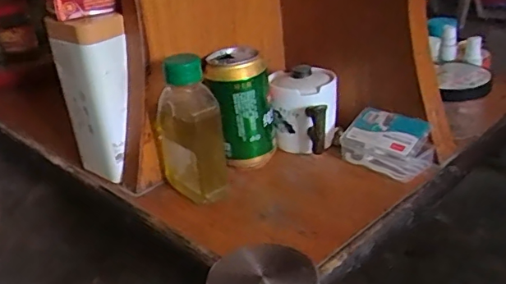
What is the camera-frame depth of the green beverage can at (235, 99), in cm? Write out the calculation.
Edge pixels: (231, 46), (247, 168)
Physical span across the view ≈ 12.6 cm
Span in pixels = √((247 - 231)² + (168 - 46)²) = 123 px
Focal length ≈ 510 px
Depth = focal length × physical span / span in pixels = 510 × 12.6 / 123 = 52.2 cm
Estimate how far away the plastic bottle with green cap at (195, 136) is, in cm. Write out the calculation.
Edge pixels: (180, 53), (198, 203)
Physical span across the view ≈ 13.9 cm
Span in pixels = √((198 - 180)² + (203 - 53)²) = 151 px
Depth = focal length × physical span / span in pixels = 510 × 13.9 / 151 = 46.9 cm
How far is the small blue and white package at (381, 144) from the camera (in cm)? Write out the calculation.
Edge pixels: (344, 131), (433, 164)
Physical span across the view ≈ 9.6 cm
Span in pixels = √((433 - 344)² + (164 - 131)²) = 95 px
Depth = focal length × physical span / span in pixels = 510 × 9.6 / 95 = 51.5 cm
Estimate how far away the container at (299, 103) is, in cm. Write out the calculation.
Edge pixels: (303, 64), (303, 153)
Physical span across the view ≈ 9.6 cm
Span in pixels = 153 - 64 = 89 px
Depth = focal length × physical span / span in pixels = 510 × 9.6 / 89 = 55.0 cm
